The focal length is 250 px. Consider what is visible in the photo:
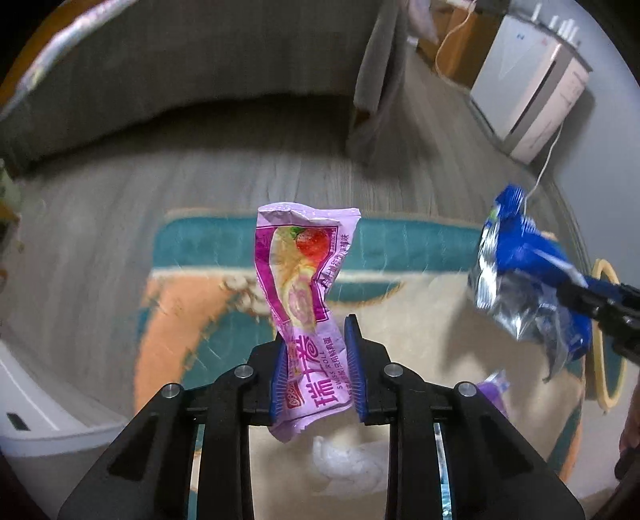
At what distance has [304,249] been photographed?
10.6 centimetres

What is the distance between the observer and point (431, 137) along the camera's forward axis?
26.13 inches

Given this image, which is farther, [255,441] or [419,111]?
[419,111]

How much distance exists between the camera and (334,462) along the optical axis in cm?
14.0

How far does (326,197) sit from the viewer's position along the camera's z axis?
51.7 cm

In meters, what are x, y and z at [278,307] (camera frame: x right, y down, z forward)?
(-0.019, 0.019, 0.108)

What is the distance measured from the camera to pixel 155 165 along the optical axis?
526mm

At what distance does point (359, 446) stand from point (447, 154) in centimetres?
77.4

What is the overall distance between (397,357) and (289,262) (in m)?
0.123

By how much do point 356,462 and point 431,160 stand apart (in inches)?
27.89

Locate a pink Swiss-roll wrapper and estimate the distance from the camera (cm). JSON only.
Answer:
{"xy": [298, 272], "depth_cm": 10.6}

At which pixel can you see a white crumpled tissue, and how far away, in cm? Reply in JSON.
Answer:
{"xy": [344, 460], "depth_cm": 14.1}

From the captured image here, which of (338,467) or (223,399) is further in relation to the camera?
(338,467)

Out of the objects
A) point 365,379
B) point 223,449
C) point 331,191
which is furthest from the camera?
point 331,191

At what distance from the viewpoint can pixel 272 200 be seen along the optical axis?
0.503 m

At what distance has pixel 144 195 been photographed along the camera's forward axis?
19.14 inches

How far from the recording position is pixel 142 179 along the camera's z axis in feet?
1.656

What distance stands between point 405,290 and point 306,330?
0.371 feet

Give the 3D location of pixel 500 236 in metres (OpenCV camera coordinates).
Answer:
(0.109, -0.017, 0.120)
